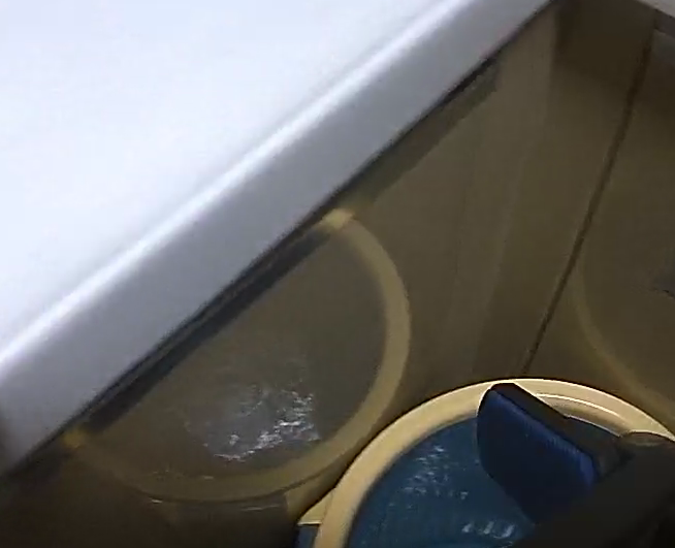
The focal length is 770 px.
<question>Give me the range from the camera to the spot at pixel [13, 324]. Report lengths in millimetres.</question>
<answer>roughly 168 mm</answer>
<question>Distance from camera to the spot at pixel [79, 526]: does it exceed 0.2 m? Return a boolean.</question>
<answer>true</answer>
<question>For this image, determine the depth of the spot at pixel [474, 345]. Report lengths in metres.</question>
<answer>roughly 0.585 m</answer>
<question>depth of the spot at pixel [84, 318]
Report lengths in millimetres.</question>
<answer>roughly 174 mm</answer>
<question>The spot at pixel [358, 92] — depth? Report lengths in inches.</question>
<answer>roughly 8.8 in</answer>
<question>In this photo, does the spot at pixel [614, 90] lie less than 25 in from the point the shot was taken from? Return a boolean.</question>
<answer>true</answer>
